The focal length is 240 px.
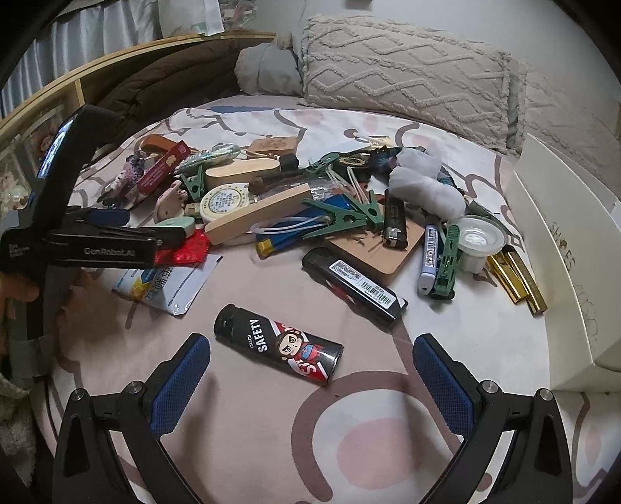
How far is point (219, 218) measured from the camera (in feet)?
0.627

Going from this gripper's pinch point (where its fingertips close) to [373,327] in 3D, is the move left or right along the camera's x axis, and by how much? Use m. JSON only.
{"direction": "right", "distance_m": 0.038}

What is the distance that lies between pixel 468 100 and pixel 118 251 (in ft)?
2.639

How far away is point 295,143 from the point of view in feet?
1.087

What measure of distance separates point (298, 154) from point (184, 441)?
0.353 meters

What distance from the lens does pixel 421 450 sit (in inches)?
3.56

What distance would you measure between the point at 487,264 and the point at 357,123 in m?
0.316

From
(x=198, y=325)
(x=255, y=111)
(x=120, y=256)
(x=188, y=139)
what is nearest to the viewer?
(x=120, y=256)

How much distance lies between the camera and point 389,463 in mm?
88

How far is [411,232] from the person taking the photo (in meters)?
0.186

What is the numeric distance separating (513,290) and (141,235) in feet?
0.948

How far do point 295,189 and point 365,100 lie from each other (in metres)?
0.587

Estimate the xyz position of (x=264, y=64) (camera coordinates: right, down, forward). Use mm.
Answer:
(-168, -709, 599)

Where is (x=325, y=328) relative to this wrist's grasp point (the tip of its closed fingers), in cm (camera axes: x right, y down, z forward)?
(0.7, 0.2, 1.8)

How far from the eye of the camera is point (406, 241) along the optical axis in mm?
170

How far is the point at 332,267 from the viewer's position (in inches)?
6.56

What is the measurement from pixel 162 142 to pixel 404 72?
63.3 centimetres

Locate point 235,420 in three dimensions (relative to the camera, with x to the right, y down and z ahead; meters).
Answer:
(-0.042, 0.083, 0.105)

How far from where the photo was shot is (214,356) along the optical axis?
0.432 feet

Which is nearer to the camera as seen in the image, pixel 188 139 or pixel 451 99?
pixel 188 139

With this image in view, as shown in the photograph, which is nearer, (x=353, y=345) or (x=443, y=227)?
(x=353, y=345)

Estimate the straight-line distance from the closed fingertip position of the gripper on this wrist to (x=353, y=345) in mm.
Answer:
28

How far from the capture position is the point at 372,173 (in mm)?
259

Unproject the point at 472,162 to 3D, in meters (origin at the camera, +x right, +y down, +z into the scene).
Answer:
(0.258, -0.171, 0.299)

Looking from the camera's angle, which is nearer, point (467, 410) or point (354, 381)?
point (467, 410)

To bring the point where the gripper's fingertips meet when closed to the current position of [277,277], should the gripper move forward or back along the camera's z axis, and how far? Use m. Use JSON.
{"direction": "forward", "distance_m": 0.047}

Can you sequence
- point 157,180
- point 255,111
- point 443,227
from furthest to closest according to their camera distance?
1. point 255,111
2. point 157,180
3. point 443,227
